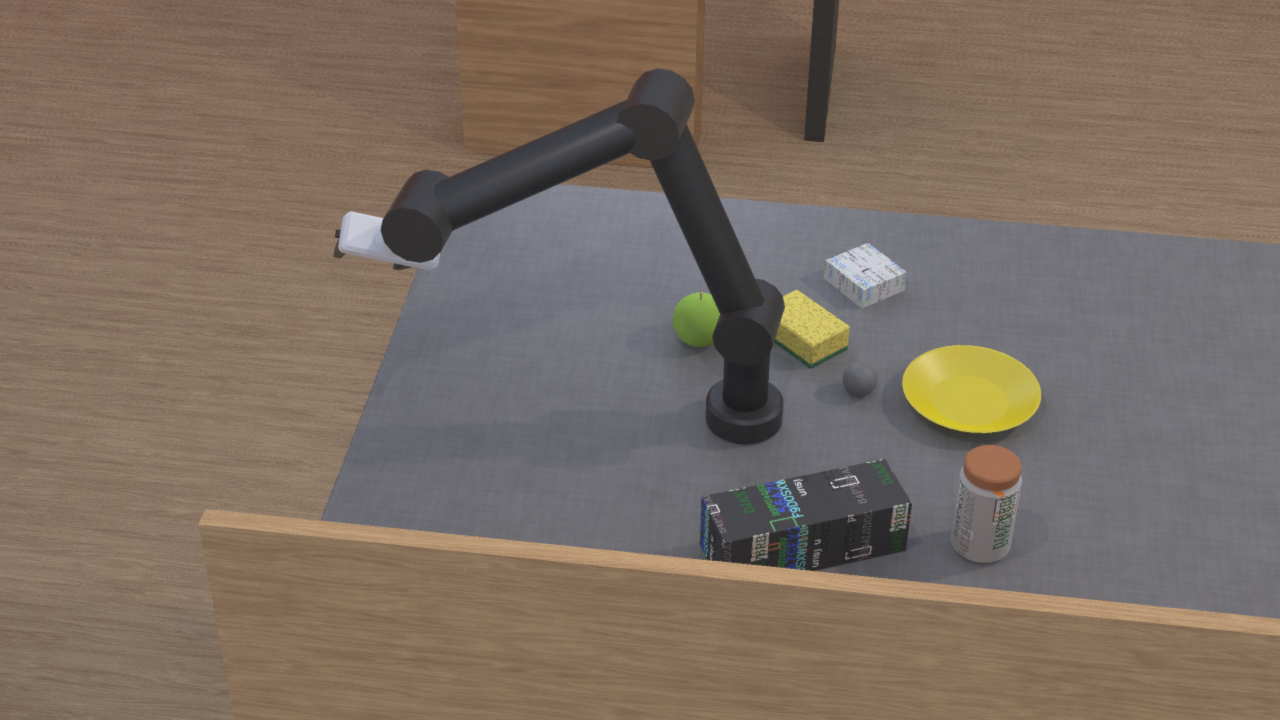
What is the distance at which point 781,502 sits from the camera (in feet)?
6.562

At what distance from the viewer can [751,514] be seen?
78.18 inches

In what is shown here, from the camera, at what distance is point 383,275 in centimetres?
385.2

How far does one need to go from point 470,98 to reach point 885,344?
1.978 meters

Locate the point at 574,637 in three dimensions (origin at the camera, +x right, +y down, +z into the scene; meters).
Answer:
(-0.058, 0.245, 1.731)

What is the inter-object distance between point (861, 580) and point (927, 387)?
0.620 meters

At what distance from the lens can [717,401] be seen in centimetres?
217.8

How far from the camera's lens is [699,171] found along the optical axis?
2.002 metres

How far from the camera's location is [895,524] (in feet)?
6.606

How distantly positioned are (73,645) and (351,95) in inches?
66.34

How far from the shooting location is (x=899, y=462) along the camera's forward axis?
84.77 inches

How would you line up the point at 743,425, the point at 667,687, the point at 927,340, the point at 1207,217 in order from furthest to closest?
the point at 1207,217
the point at 927,340
the point at 743,425
the point at 667,687

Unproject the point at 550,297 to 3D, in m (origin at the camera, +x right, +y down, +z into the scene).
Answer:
(-0.109, -0.076, 2.385)

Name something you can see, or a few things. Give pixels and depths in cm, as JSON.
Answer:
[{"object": "sponge", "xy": [810, 331], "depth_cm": 227.7}, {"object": "plate", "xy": [971, 389], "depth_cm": 224.6}]

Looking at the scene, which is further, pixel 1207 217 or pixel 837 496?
pixel 1207 217

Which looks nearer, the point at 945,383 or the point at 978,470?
the point at 978,470

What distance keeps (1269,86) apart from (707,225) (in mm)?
2812

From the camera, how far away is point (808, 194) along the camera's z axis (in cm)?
408.5
